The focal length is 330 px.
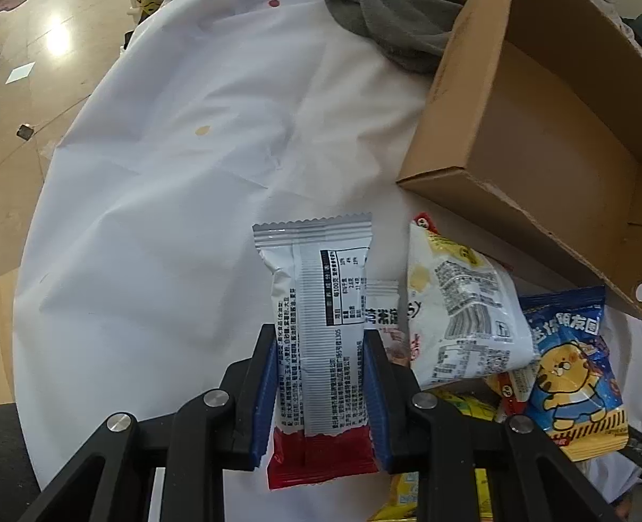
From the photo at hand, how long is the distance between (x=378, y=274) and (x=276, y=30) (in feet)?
0.706

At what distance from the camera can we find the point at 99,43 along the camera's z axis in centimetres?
72.0

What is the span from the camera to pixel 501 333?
13.5cm

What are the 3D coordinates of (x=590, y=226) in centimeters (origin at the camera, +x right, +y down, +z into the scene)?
(26.1, -3.1, 23.6)

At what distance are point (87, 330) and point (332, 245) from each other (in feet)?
0.479

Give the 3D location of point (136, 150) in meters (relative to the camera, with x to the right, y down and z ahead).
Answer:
(-0.128, -0.076, 0.192)

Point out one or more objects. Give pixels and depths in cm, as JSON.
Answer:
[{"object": "white cloth-covered table", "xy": [189, 180], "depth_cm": 17.8}, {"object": "open cardboard box", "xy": [577, 126], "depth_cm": 22.0}, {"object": "white bag", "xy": [465, 307], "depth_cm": 14.5}, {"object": "yellow packet", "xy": [401, 505], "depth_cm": 11.9}, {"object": "white-and-red snack packet", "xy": [317, 323], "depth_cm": 10.9}, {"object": "grey cloth", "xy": [396, 15], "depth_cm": 22.5}]

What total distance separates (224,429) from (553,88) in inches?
13.44

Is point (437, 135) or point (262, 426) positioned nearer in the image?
point (262, 426)

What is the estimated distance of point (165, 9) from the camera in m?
0.181

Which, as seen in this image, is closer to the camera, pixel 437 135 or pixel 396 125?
pixel 437 135

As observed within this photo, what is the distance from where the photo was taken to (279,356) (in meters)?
0.109

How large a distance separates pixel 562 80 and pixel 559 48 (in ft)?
0.149

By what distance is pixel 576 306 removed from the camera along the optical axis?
0.521 ft

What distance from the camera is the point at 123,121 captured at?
0.618 feet

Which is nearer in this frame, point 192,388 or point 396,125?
point 192,388

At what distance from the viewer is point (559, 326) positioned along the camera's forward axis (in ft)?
0.517

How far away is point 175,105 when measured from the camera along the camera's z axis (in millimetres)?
201
